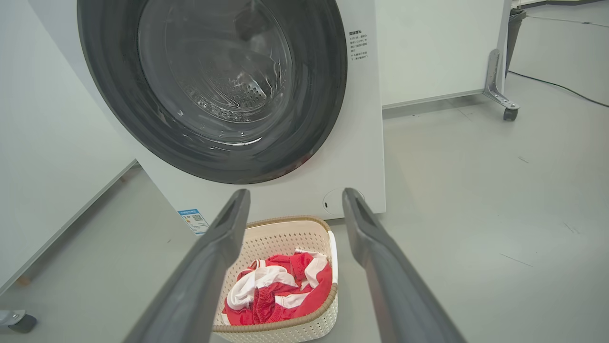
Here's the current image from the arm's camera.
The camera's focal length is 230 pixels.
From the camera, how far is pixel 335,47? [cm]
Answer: approximately 39 cm
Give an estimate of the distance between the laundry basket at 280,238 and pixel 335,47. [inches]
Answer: approximately 16 in
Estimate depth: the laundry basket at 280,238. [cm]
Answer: approximately 56 cm
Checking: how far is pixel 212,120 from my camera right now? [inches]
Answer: approximately 21 in
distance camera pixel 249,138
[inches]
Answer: approximately 21 in
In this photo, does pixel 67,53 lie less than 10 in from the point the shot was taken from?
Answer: nope
